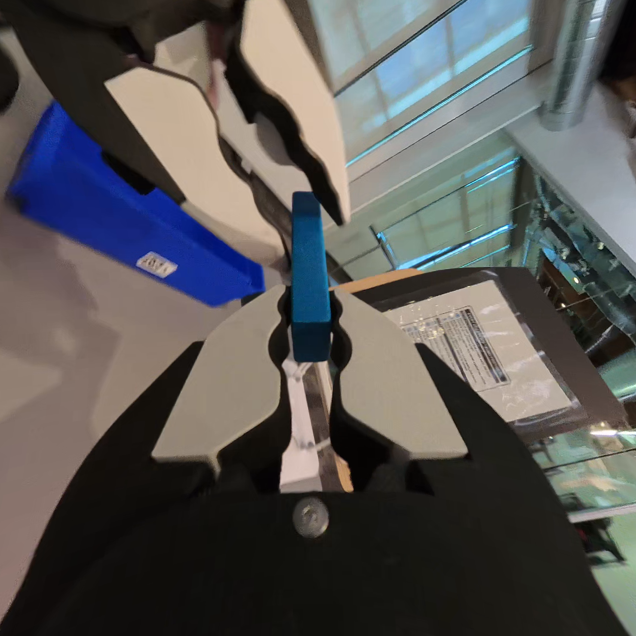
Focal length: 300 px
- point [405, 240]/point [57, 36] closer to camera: Point [57, 36]
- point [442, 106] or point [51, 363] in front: Point [51, 363]
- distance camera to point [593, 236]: 2.93m
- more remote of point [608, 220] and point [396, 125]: Point [396, 125]
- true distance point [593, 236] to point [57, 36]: 4.03m
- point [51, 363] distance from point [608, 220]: 3.32m
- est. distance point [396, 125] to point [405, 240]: 1.96m
